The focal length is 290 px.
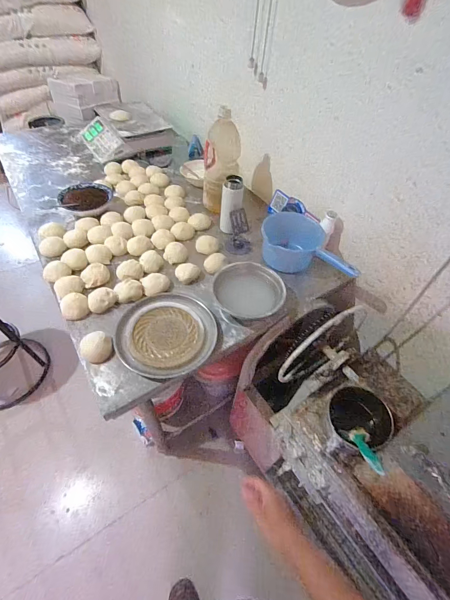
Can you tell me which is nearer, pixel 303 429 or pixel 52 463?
pixel 303 429

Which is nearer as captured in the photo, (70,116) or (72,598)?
(72,598)

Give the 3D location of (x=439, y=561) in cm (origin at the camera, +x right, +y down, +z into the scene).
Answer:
(40.7, 49.6, 55.4)

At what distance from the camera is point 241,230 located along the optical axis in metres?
0.922

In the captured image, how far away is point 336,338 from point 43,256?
93.5 centimetres

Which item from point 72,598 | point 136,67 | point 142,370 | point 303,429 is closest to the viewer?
point 142,370

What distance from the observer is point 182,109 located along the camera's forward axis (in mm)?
1429

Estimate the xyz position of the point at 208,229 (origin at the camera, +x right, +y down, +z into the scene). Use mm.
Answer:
(-57, -240, 993)

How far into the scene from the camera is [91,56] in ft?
6.839

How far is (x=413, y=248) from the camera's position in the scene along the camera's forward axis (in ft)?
2.441

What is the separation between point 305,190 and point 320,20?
1.347ft

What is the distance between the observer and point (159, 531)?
1114mm

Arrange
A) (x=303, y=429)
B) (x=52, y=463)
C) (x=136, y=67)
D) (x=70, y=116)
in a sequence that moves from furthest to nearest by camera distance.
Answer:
1. (x=136, y=67)
2. (x=70, y=116)
3. (x=52, y=463)
4. (x=303, y=429)

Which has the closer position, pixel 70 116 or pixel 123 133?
pixel 123 133

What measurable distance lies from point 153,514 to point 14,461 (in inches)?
25.00

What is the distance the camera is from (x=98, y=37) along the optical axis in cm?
203.8

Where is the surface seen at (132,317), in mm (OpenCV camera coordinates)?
(-232, 44, 734)

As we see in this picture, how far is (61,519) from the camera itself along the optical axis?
1.100 m

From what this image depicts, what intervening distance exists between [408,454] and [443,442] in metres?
0.075

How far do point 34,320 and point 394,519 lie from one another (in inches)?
95.32

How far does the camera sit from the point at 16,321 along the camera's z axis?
85.77 inches

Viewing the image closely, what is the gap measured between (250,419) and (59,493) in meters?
0.824

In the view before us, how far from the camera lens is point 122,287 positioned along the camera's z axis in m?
0.775
